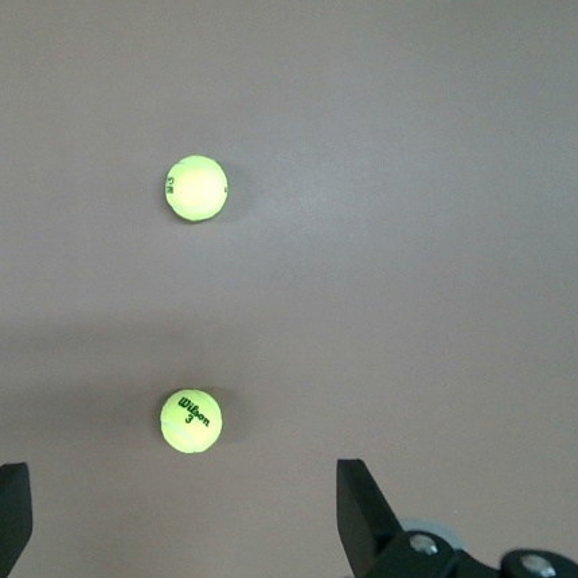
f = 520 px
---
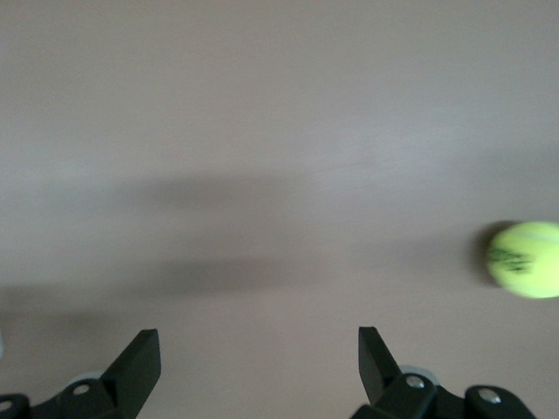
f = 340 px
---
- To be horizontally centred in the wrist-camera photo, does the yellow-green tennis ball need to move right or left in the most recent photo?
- Left
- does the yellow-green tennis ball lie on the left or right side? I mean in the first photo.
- Left
